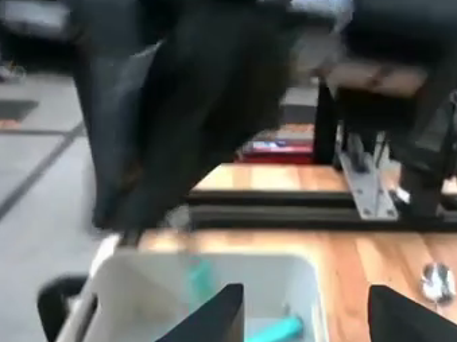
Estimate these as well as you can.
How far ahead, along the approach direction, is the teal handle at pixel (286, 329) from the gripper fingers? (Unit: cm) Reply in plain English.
Estimated 24.1 centimetres.
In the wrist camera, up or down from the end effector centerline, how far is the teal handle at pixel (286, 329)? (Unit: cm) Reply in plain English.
Go 16.6 centimetres down.
